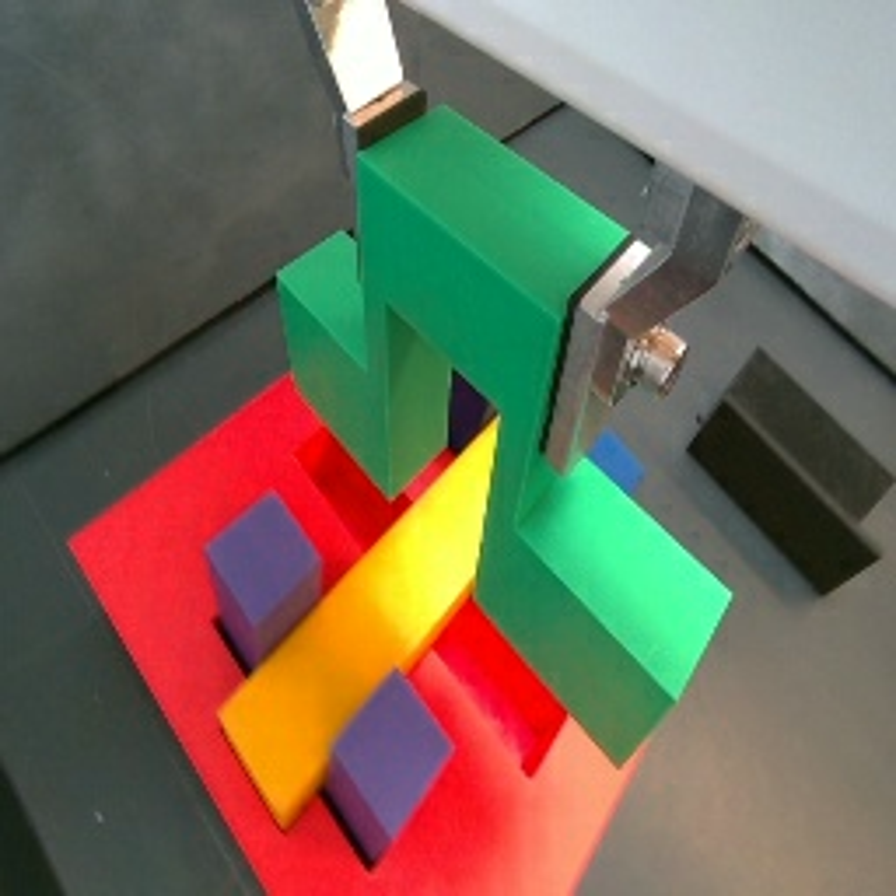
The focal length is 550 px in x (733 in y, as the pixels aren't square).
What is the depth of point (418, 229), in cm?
12.9
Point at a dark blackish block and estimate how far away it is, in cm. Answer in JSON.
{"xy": [796, 470], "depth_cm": 36.0}
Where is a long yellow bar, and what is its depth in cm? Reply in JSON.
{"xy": [285, 722], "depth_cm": 20.2}
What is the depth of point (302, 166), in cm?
39.8
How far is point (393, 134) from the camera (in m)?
0.14
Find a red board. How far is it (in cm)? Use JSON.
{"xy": [488, 827], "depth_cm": 22.7}
